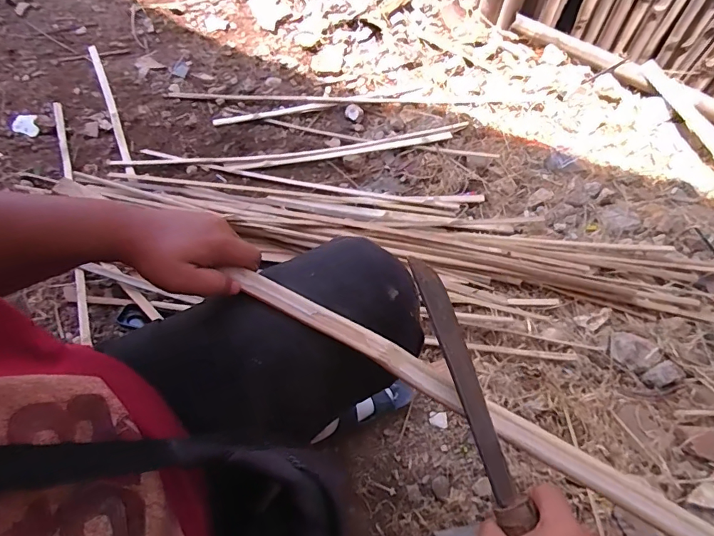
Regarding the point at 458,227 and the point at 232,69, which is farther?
the point at 232,69

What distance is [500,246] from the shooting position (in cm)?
93.3

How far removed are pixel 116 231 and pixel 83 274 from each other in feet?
1.939

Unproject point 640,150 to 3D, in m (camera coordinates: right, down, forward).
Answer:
(0.712, -0.296, 1.122)

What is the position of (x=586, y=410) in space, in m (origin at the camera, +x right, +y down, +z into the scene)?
(0.397, 0.247, 0.773)

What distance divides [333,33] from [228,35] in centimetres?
33.3

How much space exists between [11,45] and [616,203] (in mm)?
1761

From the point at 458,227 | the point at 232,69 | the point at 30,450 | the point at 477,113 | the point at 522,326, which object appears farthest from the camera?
the point at 232,69

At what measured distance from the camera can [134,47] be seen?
1.360 metres

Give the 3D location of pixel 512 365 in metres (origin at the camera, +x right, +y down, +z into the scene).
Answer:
(0.285, 0.178, 0.816)

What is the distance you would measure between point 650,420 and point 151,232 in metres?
0.850

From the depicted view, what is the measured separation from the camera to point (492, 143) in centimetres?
112.7

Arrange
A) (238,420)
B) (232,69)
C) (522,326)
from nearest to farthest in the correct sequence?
1. (238,420)
2. (522,326)
3. (232,69)

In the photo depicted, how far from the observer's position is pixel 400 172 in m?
1.110

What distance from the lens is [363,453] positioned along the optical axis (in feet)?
2.579

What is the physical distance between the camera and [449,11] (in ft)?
4.381

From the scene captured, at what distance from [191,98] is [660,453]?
4.430ft

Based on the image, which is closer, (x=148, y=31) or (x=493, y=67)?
(x=493, y=67)

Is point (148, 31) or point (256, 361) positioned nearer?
point (256, 361)

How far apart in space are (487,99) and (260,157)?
625 millimetres

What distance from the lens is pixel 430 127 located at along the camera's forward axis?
1130mm

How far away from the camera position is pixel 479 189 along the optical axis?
1073 mm

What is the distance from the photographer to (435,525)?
2.426 ft
